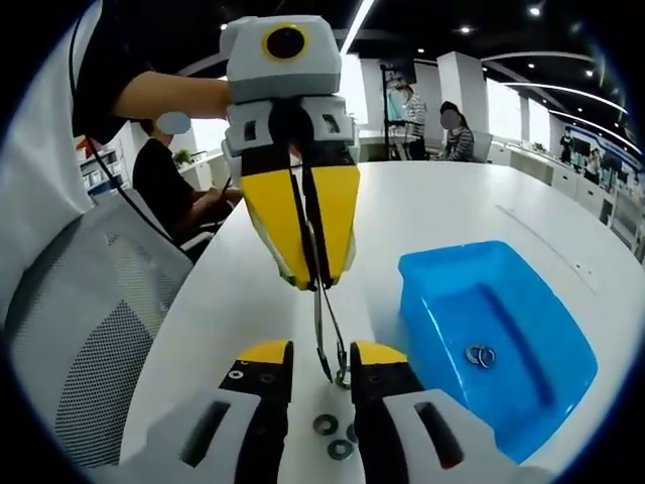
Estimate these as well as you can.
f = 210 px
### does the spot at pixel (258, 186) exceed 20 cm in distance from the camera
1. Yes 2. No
2

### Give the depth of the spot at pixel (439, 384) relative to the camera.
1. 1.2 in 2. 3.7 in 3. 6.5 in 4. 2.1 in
2

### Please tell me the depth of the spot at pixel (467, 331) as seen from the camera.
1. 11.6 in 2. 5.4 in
2

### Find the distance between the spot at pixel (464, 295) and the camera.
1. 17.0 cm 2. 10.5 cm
1

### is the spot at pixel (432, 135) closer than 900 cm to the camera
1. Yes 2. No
1

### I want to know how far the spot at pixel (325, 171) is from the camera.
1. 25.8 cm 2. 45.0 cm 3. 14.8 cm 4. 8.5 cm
4

